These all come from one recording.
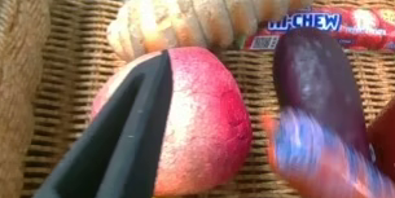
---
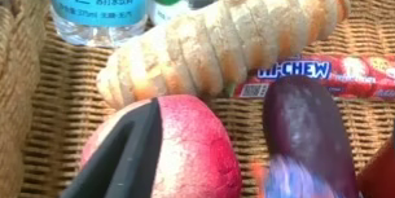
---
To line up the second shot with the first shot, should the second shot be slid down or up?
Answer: Up
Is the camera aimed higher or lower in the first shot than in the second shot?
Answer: Lower
